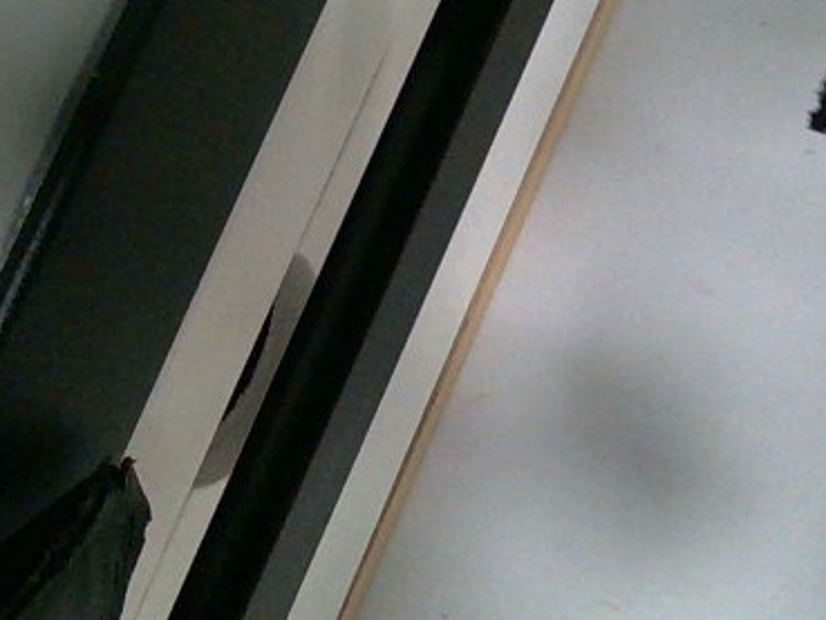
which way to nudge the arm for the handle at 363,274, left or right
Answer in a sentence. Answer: The handle at 363,274 is positioned to the gripper's left.
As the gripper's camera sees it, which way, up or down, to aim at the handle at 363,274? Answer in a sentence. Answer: Judging by the wrist camera, the tool tip reaches alignment with the handle at 363,274 by moving up.
